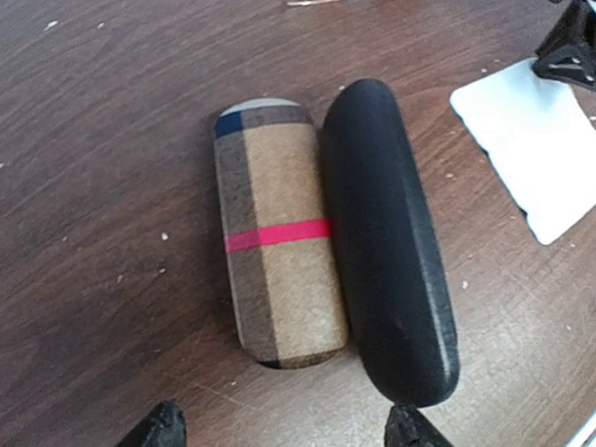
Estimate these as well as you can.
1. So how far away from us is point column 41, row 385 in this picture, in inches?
Approximately 8.0 in.
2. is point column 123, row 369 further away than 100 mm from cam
Yes
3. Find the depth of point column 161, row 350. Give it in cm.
Depth: 21.8 cm.
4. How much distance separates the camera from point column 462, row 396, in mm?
Estimated at 222 mm.
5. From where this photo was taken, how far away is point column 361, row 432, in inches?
Roughly 8.4 in.
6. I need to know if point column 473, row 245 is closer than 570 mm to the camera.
Yes
